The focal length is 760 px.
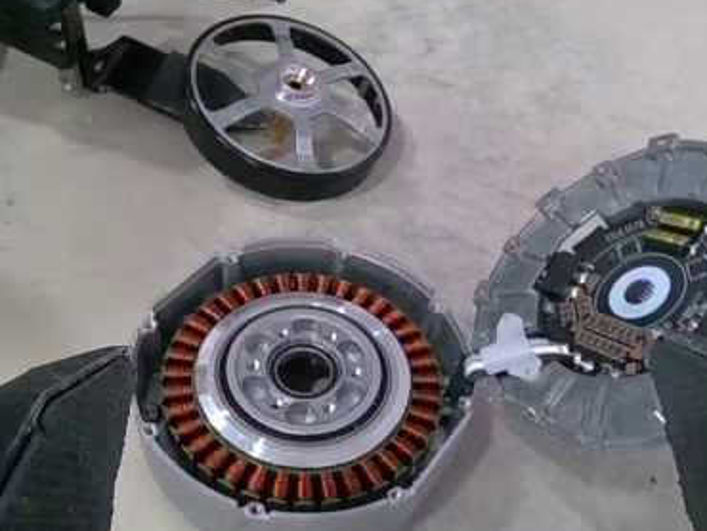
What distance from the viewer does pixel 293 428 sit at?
19.4 cm

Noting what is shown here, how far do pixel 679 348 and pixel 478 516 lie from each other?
0.383ft

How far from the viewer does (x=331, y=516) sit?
0.565 ft

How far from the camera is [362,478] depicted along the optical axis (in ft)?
0.62

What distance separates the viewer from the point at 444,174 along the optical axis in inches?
11.88

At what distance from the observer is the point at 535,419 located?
0.18 meters

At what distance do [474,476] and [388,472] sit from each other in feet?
0.10

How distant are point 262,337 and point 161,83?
5.52 inches

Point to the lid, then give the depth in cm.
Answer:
(669, 289), 18.9 cm

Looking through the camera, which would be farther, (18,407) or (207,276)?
(207,276)

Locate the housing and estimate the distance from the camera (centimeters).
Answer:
(293,398), 20.0 centimeters

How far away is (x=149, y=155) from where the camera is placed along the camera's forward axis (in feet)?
0.99

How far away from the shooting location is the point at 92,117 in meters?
0.32

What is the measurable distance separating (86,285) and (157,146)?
7.9 cm

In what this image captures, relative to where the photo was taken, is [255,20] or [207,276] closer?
[207,276]

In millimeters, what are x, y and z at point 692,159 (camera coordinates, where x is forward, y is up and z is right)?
(200, 28, 88)

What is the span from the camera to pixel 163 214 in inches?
10.91

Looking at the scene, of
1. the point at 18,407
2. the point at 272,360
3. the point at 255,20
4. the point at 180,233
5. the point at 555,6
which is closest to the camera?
the point at 18,407

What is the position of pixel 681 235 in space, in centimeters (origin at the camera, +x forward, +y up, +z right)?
(19.1, 0.7, 8.2)
